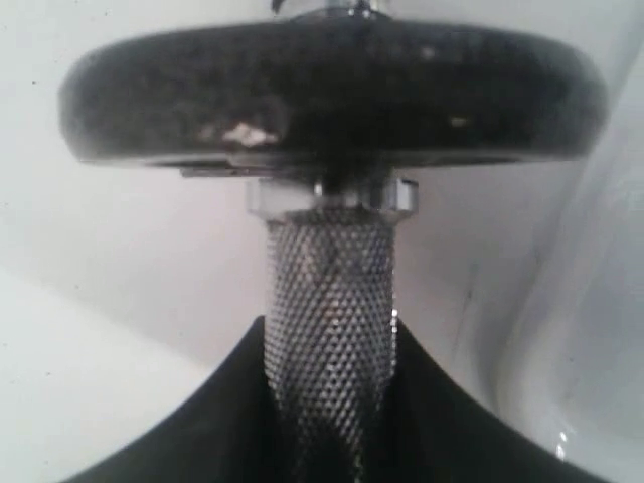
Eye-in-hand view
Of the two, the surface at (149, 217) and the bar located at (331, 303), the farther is the surface at (149, 217).
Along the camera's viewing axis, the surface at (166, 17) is one hundred fifty-five millimetres out.
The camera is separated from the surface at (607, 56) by one hundred forty-three millimetres.
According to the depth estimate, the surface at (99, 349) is one hundred sixty-one millimetres from the camera.
